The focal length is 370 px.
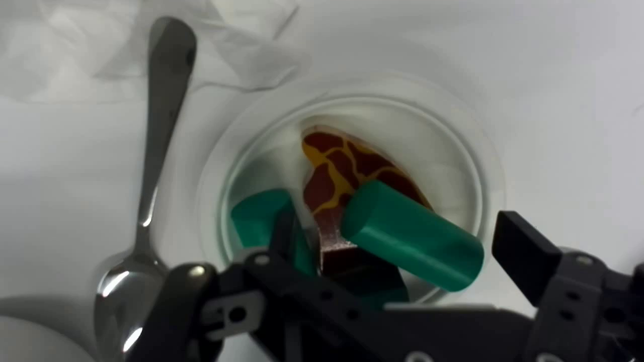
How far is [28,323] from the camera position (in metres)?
0.199

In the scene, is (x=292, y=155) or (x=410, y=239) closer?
(x=410, y=239)

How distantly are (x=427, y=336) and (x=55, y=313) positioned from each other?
8.54 inches

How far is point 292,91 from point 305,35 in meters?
0.024

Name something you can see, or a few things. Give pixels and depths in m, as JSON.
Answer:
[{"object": "crumpled whitish sheet", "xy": [247, 55], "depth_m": 0.155}, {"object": "bowl", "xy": [35, 347], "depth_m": 0.184}, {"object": "plate", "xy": [442, 156], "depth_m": 0.182}, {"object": "metal spoon", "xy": [152, 180], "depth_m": 0.177}]

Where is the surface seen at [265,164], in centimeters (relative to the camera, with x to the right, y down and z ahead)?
(-2.8, -0.9, 17.7)

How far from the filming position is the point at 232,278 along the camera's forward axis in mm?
114

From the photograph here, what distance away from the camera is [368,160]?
0.554 ft

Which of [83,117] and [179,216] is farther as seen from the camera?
[179,216]

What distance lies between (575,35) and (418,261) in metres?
0.123

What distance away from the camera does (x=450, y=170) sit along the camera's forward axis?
7.31 inches

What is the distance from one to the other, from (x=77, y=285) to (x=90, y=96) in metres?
0.107

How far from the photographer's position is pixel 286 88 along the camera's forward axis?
0.163m

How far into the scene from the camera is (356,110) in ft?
0.557

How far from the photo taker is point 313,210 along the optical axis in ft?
0.560

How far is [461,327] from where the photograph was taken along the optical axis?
0.294 ft

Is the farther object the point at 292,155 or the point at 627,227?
the point at 627,227

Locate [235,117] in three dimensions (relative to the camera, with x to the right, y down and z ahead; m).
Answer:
(-0.040, -0.030, 0.167)
